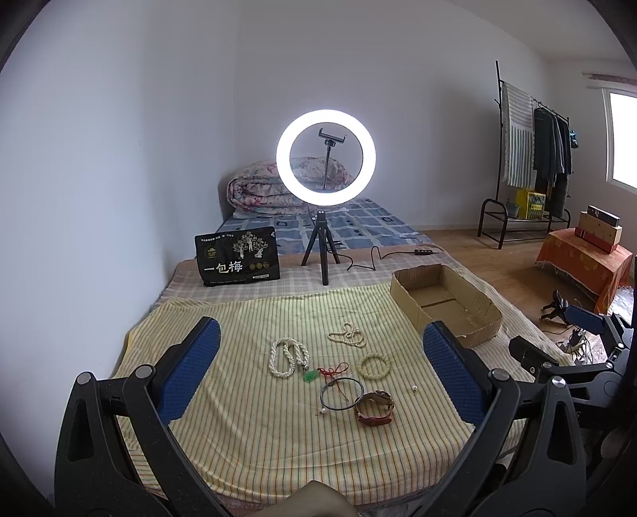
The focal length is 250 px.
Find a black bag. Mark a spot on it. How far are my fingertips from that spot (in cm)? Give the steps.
Where the fingertips would meet: at (318, 315), depth: about 13.1 cm
Black bag: at (238, 257), depth: about 65.5 cm
Ahead = object depth - fingertip depth = 65.5 - 13.1 = 52.4 cm
Right of the fingertips: about -22.4 cm
Down from the fingertips: about -1.8 cm
Distance = sqrt(ahead^2 + right^2 + down^2) = sqrt(52.4^2 + (-22.4)^2 + (-1.8)^2) = 57.0 cm
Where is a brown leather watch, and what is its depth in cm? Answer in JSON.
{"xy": [374, 408], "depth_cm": 31.2}
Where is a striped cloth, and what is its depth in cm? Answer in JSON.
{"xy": [247, 446], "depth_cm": 24.7}
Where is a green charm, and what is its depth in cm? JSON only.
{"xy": [310, 376], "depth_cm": 37.7}
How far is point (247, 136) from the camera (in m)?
1.608
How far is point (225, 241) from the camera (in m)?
0.644
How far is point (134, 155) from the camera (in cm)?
45.0
